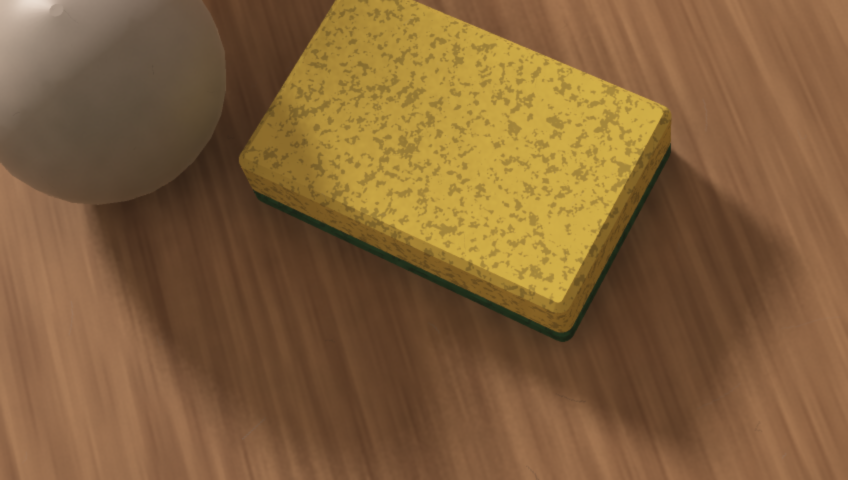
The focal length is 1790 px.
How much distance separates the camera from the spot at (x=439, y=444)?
44.8 centimeters
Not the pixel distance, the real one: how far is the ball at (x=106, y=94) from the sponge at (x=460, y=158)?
8.9 centimeters
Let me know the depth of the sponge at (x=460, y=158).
45.1 centimeters
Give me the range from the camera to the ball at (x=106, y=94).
43.0 centimeters
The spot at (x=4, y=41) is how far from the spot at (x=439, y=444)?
14.5 centimeters
